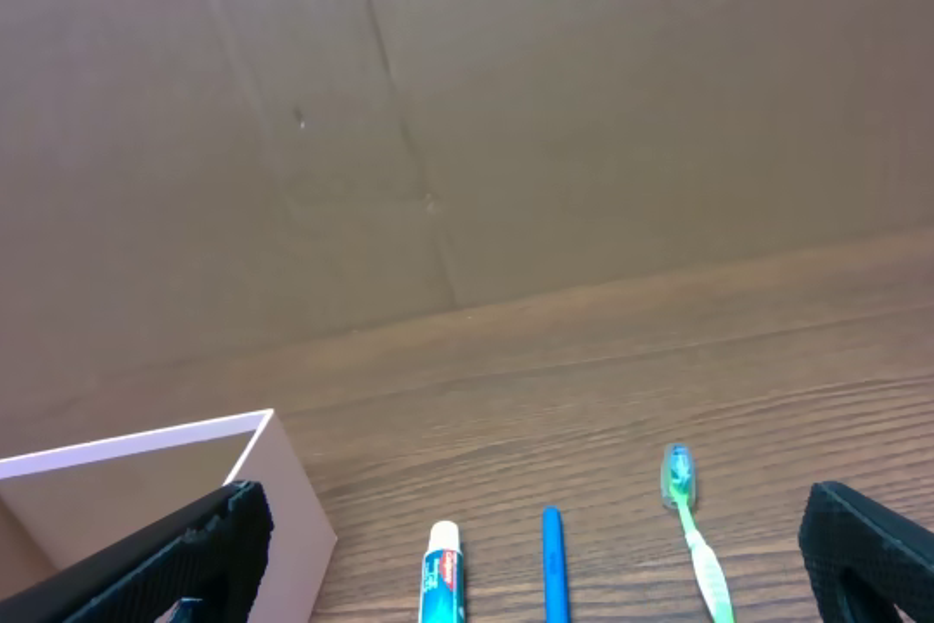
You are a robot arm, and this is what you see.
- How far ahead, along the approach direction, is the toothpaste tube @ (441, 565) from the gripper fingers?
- 141 mm
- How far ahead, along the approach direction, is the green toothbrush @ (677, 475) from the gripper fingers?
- 185 mm
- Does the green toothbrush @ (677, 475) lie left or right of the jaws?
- right
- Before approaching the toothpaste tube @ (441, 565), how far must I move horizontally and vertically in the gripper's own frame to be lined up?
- left by 46 mm; down by 175 mm
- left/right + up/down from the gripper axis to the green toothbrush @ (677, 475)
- right by 86 mm; down by 152 mm
